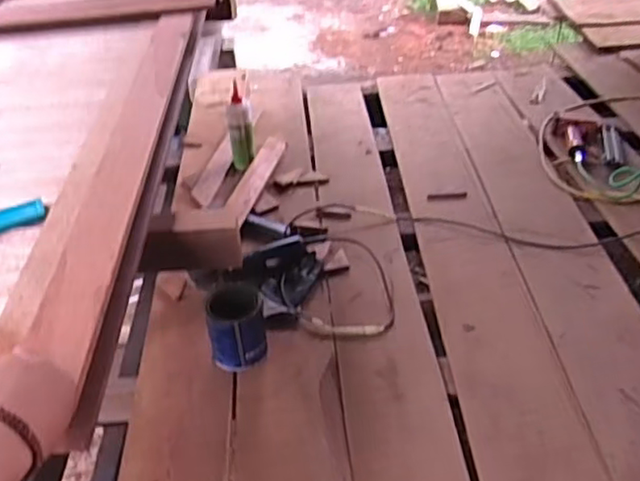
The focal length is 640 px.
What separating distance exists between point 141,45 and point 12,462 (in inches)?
34.88

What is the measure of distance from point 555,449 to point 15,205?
34.34 inches

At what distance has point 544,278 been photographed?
51.48 inches

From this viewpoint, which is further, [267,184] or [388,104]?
[388,104]

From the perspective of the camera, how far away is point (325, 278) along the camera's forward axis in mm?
1355

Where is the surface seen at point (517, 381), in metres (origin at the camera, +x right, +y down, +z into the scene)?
(0.346, 0.249, 1.126)

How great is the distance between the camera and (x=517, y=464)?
0.996m

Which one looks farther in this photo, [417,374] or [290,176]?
[290,176]

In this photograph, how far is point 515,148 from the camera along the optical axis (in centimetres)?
169.6

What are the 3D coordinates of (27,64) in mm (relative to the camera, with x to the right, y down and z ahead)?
(-516, -308, 1126)

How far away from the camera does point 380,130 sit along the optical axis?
5.982 feet

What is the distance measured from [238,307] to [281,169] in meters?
0.643

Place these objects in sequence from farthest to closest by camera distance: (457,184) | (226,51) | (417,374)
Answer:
(226,51) > (457,184) > (417,374)

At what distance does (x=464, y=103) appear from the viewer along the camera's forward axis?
187.8 centimetres

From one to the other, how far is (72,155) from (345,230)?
0.721 metres

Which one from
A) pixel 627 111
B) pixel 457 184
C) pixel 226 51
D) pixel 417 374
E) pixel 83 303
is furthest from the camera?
pixel 226 51

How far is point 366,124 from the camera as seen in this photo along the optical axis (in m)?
1.847

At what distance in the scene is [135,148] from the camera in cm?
82.0

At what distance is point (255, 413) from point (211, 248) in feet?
1.355

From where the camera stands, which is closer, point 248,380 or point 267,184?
point 248,380

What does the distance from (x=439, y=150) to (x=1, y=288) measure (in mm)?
1267

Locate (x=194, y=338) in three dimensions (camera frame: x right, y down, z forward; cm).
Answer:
(-24.8, 19.4, 123.7)

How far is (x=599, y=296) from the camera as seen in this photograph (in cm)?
126.4
